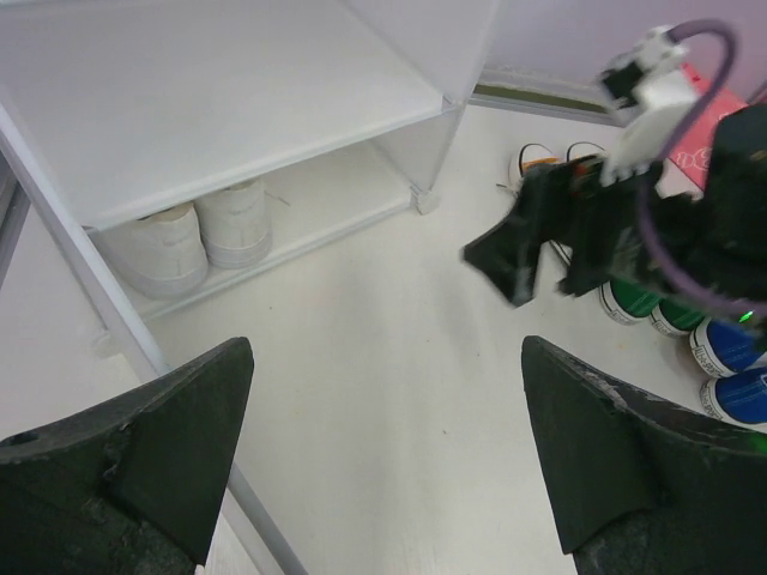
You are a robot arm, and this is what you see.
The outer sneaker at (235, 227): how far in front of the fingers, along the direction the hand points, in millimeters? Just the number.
264
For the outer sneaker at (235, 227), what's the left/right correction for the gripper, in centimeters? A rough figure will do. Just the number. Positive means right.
-15
